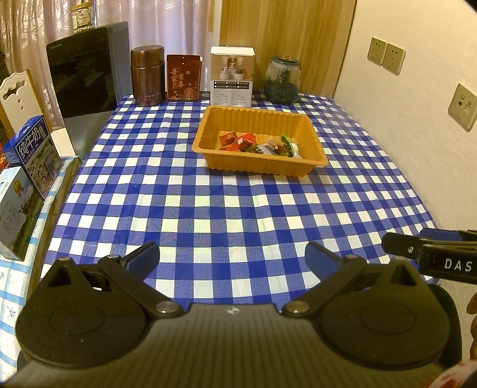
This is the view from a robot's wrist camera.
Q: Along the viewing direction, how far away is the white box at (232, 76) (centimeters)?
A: 61.9
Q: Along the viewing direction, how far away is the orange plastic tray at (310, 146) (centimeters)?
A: 49.3
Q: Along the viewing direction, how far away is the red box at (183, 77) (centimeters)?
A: 63.6
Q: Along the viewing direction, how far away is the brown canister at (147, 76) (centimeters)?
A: 59.5
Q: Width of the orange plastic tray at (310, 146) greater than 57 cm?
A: no
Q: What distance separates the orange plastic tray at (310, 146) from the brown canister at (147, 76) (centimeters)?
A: 52.3
